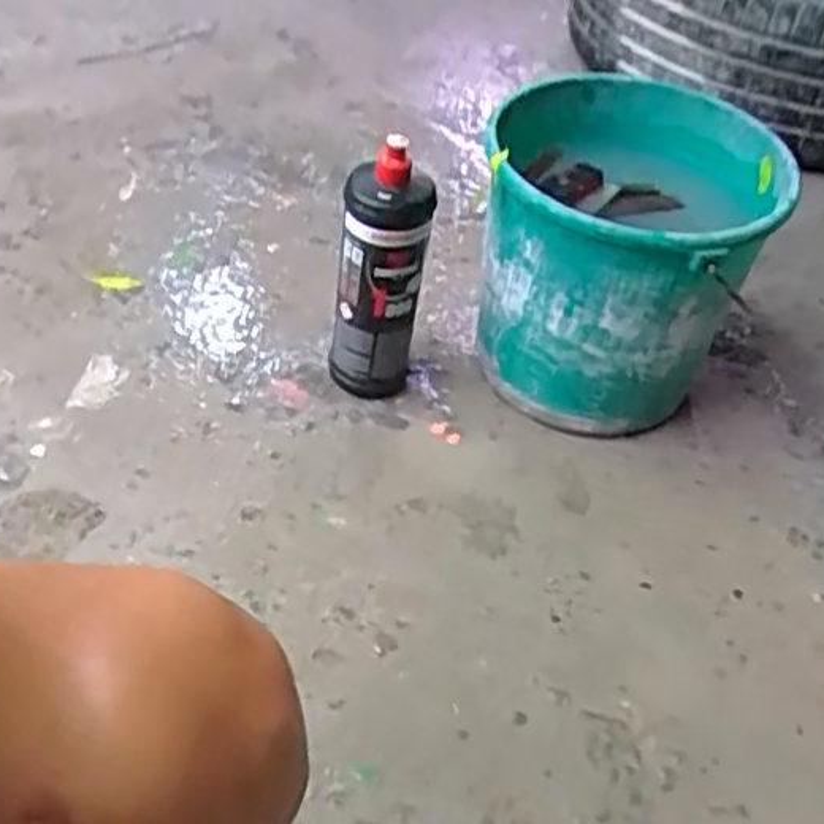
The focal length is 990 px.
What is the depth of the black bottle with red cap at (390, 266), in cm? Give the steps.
Endpoints: (396, 133), (372, 398)
Physical span ≈ 25.4 cm
Span in pixels = sqrt((396 - 372)^2 + (398 - 133)^2) = 266 px
Distance = focal length * physical span / span in pixels = 990 * 25.4 / 266 = 94.5 cm
